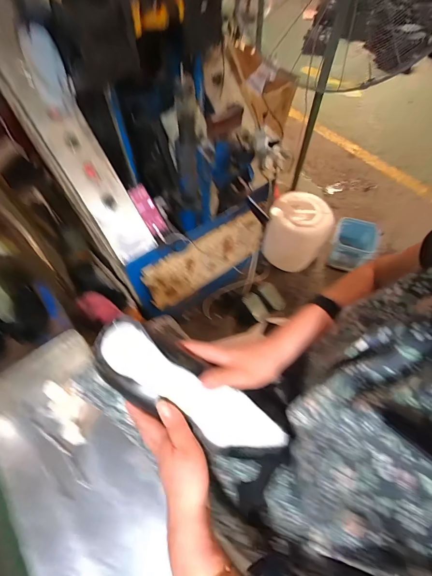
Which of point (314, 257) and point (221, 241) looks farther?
point (314, 257)

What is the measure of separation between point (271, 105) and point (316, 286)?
931mm

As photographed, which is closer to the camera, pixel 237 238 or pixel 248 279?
pixel 237 238

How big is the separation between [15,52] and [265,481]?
109.9 cm

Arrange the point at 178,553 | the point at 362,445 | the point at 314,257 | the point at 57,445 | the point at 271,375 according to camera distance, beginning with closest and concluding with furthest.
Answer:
the point at 362,445, the point at 178,553, the point at 271,375, the point at 57,445, the point at 314,257

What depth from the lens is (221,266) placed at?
1.282 meters

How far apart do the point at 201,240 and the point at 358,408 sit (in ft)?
2.852

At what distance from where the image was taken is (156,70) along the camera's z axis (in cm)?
99.2

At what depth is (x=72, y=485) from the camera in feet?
1.652

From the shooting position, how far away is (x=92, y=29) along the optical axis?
577 mm

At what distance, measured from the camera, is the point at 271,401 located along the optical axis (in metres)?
0.397

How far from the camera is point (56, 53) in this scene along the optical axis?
27.87 inches

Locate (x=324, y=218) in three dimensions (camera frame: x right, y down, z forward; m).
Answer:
(0.527, -0.341, 1.405)

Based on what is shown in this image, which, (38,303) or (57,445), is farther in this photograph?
(38,303)

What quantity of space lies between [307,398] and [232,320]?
94.2 cm

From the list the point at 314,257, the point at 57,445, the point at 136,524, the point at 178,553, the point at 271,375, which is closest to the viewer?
the point at 178,553

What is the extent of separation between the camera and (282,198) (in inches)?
56.84

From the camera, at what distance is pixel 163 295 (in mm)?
1170

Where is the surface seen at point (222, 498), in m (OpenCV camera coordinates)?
(0.009, 0.284, 0.389)

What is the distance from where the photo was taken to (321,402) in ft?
0.900

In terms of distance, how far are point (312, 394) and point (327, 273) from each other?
4.790 ft

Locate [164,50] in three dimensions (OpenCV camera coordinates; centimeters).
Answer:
(-16.2, -74.8, 90.5)

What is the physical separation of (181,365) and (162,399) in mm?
47
